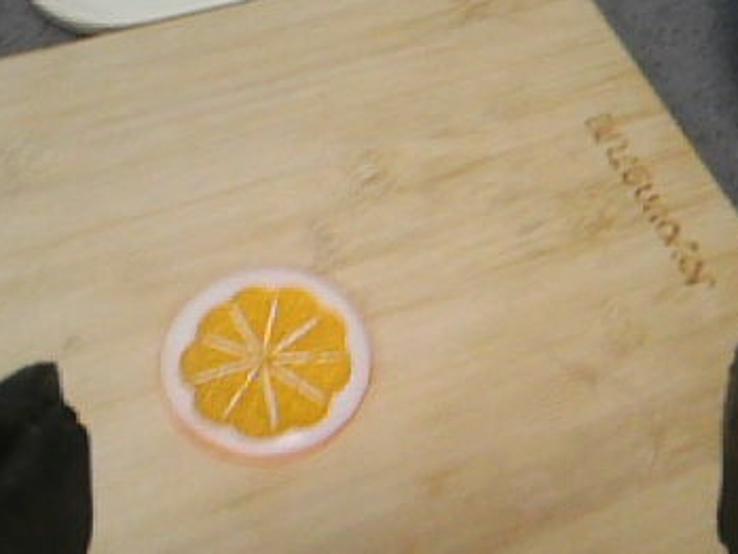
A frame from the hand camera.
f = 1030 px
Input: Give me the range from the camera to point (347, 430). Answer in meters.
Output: ~0.286m
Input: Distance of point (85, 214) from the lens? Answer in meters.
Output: ~0.311m
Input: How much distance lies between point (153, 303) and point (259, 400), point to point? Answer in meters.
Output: ~0.044m
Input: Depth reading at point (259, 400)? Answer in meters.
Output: ~0.284m
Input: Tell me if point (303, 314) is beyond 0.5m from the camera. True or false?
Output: False
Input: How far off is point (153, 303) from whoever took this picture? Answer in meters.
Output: ~0.300m
